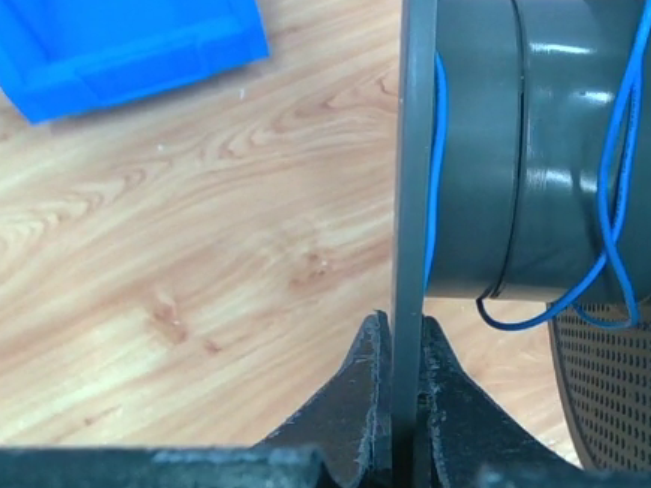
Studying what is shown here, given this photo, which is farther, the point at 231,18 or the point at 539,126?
the point at 231,18

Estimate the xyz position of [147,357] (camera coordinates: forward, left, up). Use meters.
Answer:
(0.384, 0.100, -0.065)

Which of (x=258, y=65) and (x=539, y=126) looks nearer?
(x=539, y=126)

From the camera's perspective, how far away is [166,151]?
43.6cm

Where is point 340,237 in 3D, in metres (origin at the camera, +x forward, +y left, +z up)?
(0.402, -0.010, 0.004)

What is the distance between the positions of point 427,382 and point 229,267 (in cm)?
30.9

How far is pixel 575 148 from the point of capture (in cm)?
14.6

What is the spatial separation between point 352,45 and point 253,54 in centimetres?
7.5

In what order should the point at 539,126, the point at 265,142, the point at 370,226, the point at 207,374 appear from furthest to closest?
1. the point at 265,142
2. the point at 370,226
3. the point at 207,374
4. the point at 539,126

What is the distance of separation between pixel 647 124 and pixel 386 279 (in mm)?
256

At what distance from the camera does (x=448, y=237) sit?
155mm

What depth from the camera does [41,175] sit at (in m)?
0.436

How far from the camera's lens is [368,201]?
0.411m

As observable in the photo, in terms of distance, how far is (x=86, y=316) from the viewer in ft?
1.302

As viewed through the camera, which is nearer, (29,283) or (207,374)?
(207,374)

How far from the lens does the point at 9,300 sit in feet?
1.328

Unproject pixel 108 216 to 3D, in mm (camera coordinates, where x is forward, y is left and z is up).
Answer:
(421, 132, 17)

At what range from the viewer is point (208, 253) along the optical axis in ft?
1.330

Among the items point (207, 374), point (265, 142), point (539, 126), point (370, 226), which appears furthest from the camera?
point (265, 142)

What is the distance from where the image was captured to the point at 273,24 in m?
0.469

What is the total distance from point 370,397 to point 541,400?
0.290m

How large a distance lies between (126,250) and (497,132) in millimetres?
310

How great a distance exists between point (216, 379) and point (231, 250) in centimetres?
7.8
